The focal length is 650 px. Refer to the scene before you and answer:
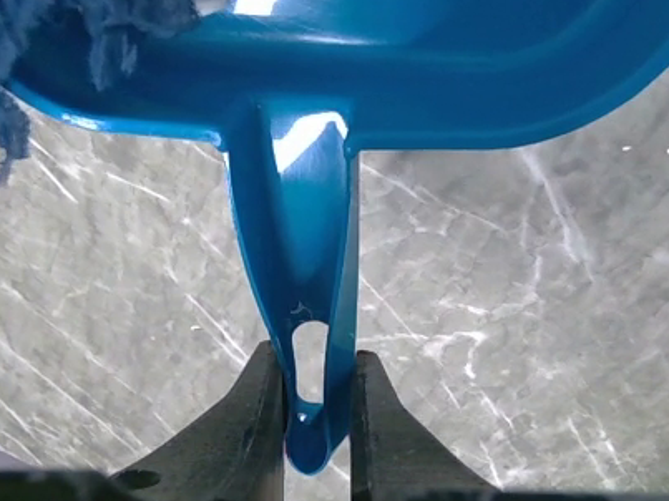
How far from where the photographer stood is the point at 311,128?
102mm

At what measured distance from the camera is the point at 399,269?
0.671ft

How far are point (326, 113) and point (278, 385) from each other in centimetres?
5.0

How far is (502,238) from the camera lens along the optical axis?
0.19m

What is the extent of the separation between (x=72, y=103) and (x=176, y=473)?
57 mm

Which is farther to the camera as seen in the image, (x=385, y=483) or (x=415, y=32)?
(x=415, y=32)

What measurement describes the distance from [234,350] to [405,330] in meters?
0.07

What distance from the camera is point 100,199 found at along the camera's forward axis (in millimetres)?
214

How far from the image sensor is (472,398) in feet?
0.78

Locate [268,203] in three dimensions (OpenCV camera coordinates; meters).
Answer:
(-0.011, -0.008, 0.109)

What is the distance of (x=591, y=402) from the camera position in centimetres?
22.5

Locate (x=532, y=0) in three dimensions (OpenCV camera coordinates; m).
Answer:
(0.030, -0.038, 0.100)

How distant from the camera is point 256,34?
4.43 inches

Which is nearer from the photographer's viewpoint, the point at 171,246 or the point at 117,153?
the point at 117,153

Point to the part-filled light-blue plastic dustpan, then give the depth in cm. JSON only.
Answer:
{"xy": [488, 34], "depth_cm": 10.5}

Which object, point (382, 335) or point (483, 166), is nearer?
point (483, 166)

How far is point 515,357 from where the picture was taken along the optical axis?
8.58 inches

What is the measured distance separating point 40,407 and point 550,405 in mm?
238
